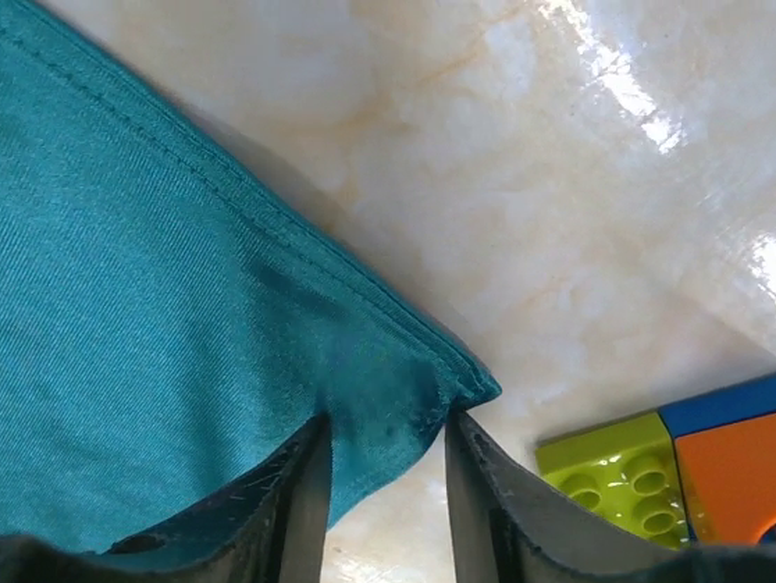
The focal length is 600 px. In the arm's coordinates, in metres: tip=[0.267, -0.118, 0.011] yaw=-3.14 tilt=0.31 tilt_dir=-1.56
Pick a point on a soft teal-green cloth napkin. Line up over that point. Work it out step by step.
Soft teal-green cloth napkin: at (92, 323)
Going straight down, the gripper lands at: (386, 420)
Error right in the picture ≈ -0.065 m
Error up in the picture ≈ 0.028 m
Picture right, in the arm's axes = (cos(yaw), sin(yaw)) = (cos(-3.14), sin(-3.14)) = (-1.000, -0.002)
Picture up, in the arm's axes = (-sin(yaw), cos(yaw)) = (0.002, -1.000)
Move = error right · picture right + error up · picture up = -0.065 · (-1.000, -0.002) + 0.028 · (0.002, -1.000) = (0.065, -0.028) m
New position = tip + move = (0.267, -0.118) + (0.065, -0.028) = (0.332, -0.146) m
Distance to move = √(0.065² + (-0.028)²) = 0.071 m
Lined up before the move (within 0.02 m)? 0.071 ≥ 0.02, so no
